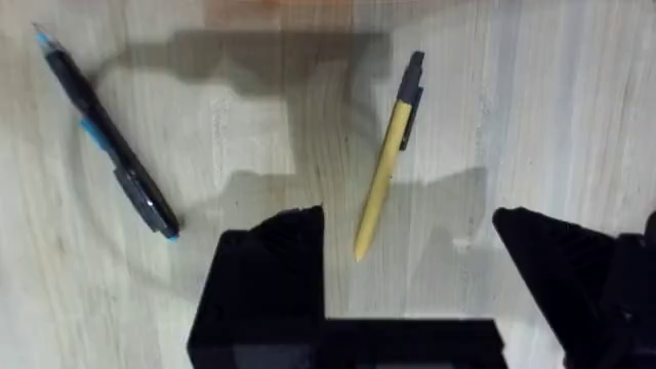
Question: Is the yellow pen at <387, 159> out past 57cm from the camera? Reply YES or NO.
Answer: NO

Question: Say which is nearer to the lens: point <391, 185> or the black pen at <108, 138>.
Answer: Closer: the black pen at <108, 138>

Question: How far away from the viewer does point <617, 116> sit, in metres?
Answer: Approximately 0.275m.

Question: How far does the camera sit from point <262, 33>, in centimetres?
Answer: About 23.2cm.

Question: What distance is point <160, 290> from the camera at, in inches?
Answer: Estimated at 10.2in.

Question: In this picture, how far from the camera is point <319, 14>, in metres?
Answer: Maybe 0.234m.

